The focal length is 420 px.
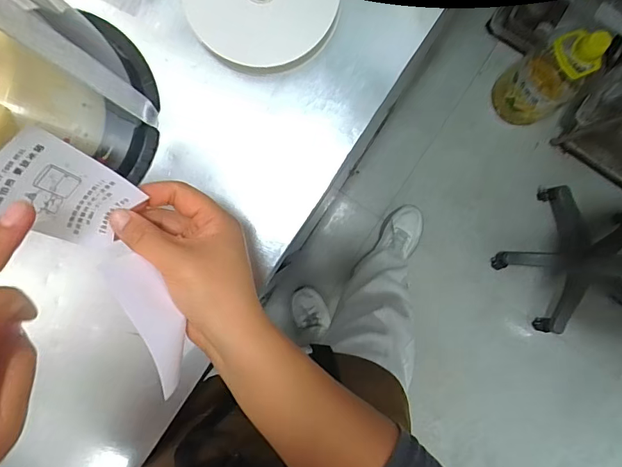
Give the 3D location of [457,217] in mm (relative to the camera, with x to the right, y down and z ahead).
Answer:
(429, -46, 1222)

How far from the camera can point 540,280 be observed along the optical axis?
3.900ft

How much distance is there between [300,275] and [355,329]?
475mm

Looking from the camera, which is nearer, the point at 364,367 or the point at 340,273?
the point at 364,367

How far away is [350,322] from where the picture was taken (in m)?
0.76

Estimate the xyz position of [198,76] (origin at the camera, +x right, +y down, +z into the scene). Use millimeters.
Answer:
(-103, -145, 394)

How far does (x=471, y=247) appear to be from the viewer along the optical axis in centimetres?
121.8

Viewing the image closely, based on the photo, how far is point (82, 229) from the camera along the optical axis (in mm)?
278

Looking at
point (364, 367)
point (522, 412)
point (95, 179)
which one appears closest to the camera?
point (95, 179)

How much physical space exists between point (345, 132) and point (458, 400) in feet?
3.41

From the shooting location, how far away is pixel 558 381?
1.17 metres

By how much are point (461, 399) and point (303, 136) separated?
1054 millimetres

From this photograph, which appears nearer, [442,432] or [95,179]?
[95,179]

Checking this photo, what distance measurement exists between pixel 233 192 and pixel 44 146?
0.18 m

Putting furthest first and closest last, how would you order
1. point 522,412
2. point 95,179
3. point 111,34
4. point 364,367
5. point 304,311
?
point 522,412
point 304,311
point 364,367
point 111,34
point 95,179

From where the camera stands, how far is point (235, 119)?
0.39 metres

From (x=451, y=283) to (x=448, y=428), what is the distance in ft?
1.32

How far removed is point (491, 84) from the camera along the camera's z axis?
48.37 inches

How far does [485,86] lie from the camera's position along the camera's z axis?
1228mm

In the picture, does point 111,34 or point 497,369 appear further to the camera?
point 497,369

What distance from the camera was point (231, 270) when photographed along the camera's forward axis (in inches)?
11.31

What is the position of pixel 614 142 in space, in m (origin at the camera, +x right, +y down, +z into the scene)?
(0.846, -0.254, 1.151)

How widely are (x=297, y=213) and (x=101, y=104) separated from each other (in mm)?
192
